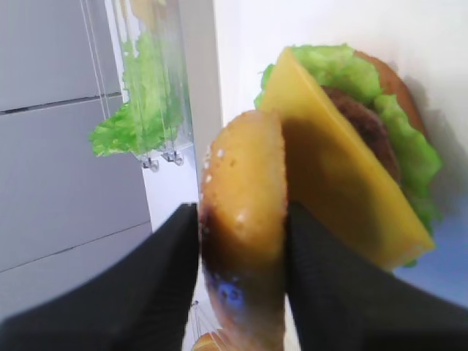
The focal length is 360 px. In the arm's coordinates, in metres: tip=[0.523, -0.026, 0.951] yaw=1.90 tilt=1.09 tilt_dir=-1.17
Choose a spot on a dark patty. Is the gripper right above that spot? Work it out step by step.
Dark patty: pixel (362, 124)
Spot straight below the gripper: (340, 207)
Gap right in the image: about -0.005 m (measured parallel to the ground, though from here the point appears right of the landing spot)
Gap up in the image: about 0.031 m
Image right, in the arm's axes = (cos(yaw), sin(yaw)) = (cos(1.90), sin(1.90)) = (-0.323, 0.946)
Image up, in the arm's axes = (-sin(yaw), cos(yaw)) = (-0.946, -0.323)
Move = gap right * image right + gap up * image up = -0.005 * (-0.323, 0.946) + 0.031 * (-0.946, -0.323) = (-0.028, -0.015) m
Goal = tip + move = (0.523, -0.026) + (-0.028, -0.015) = (0.495, -0.041) m
Length of the move = sqrt((-0.028)^2 + (-0.015)^2) = 0.032 m
Lined up (within 0.02 m)? 0.032 >= 0.02, so no
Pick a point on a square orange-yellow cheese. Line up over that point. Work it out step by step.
Square orange-yellow cheese: pixel (336, 183)
Spot straight below the gripper: (340, 207)
Gap right in the image: about -0.003 m
Gap up in the image: about 0.010 m
Image right, in the arm's axes = (cos(yaw), sin(yaw)) = (cos(1.90), sin(1.90)) = (-0.323, 0.946)
Image up, in the arm's axes = (-sin(yaw), cos(yaw)) = (-0.946, -0.323)
Move = gap right * image right + gap up * image up = -0.003 * (-0.323, 0.946) + 0.010 * (-0.946, -0.323) = (-0.008, -0.006) m
Goal = tip + move = (0.523, -0.026) + (-0.008, -0.006) = (0.515, -0.032) m
Length of the move = sqrt((-0.008)^2 + (-0.006)^2) = 0.010 m
Lined up before moving (within 0.02 m)? 0.010 < 0.02, so yes
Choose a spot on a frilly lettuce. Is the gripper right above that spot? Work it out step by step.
Frilly lettuce: pixel (409, 145)
Spot straight below the gripper: (340, 207)
Gap right in the image: about 0.006 m
Gap up in the image: about 0.023 m
Image right, in the arm's axes = (cos(yaw), sin(yaw)) = (cos(1.90), sin(1.90)) = (-0.323, 0.946)
Image up, in the arm's axes = (-sin(yaw), cos(yaw)) = (-0.946, -0.323)
Move = gap right * image right + gap up * image up = 0.006 * (-0.323, 0.946) + 0.023 * (-0.946, -0.323) = (-0.024, -0.002) m
Goal = tip + move = (0.523, -0.026) + (-0.024, -0.002) = (0.499, -0.028) m
Length of the move = sqrt((-0.024)^2 + (-0.002)^2) = 0.024 m
Lined up (within 0.02 m)? 0.024 >= 0.02, so no
